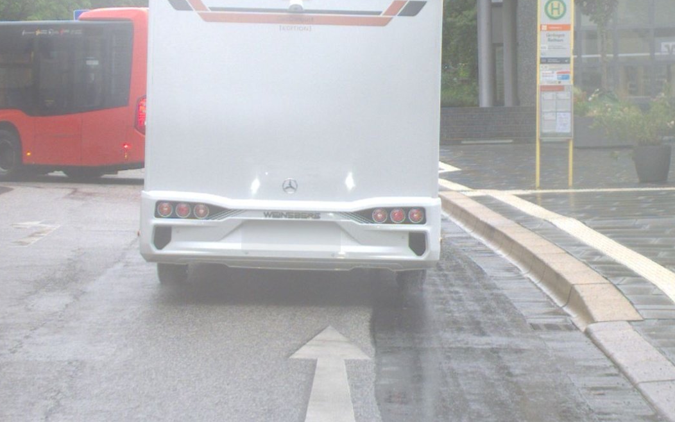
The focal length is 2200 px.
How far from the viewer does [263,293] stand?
16143 millimetres

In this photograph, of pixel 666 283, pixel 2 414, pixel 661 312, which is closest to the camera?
pixel 2 414

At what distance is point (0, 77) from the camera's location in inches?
1501

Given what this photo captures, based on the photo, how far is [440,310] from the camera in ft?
52.2

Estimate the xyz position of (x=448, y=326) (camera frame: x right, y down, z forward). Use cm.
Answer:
(81, 84, 1606)

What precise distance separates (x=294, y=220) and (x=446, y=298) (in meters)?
1.57

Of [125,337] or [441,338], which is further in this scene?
[441,338]

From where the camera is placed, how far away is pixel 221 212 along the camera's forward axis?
1602 cm

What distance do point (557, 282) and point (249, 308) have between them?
3720mm

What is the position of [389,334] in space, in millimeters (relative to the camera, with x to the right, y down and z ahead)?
(380, 897, 16079)

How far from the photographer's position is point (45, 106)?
39.3m

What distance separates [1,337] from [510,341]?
330 cm

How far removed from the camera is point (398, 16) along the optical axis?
16.1m

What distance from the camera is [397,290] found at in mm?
19763

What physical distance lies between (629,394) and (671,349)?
1806 millimetres

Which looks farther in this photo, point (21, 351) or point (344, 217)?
point (344, 217)

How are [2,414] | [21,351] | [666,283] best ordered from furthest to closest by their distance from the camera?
[666,283], [21,351], [2,414]

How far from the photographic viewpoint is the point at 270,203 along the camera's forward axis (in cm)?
1611

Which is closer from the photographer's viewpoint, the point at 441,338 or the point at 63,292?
the point at 441,338

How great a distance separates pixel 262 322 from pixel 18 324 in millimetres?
1897

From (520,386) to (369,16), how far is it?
4698 mm

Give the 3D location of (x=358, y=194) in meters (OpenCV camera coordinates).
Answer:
(0.15, -0.12, 16.16)

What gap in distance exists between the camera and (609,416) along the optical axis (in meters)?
11.0
